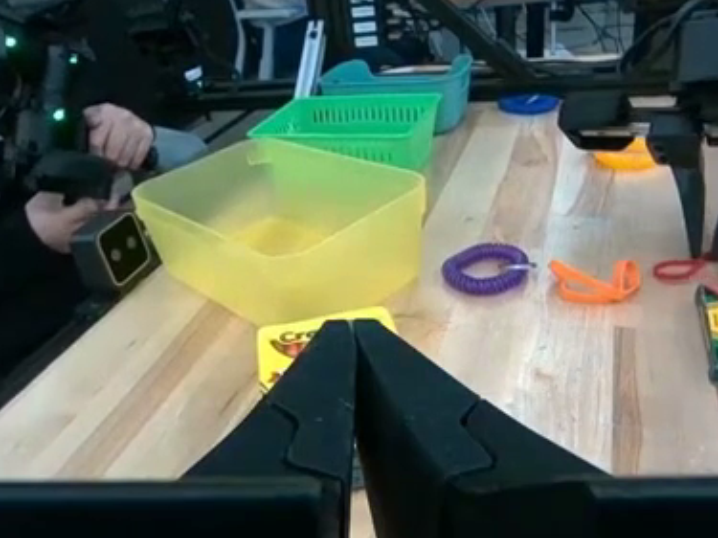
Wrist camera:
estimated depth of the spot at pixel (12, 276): 49.3 centimetres.
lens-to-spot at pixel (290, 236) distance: 48.9 centimetres.
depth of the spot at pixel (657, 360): 32.6 centimetres.
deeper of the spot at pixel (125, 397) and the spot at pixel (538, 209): The spot at pixel (538, 209).
